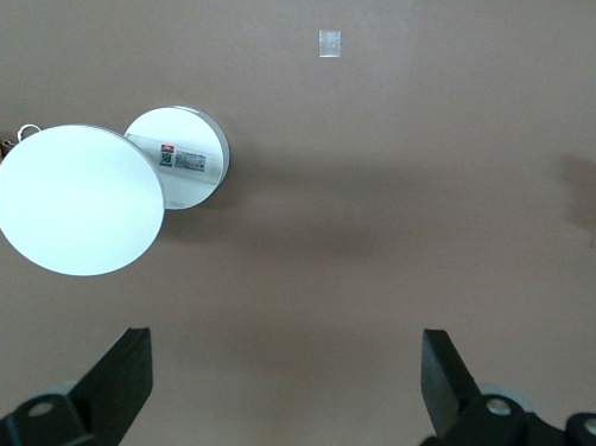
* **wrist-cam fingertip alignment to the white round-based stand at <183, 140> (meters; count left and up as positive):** 0.141, 0.060
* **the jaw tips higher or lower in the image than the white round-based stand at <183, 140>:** lower
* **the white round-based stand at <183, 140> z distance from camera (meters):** 0.518
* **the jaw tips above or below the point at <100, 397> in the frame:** above
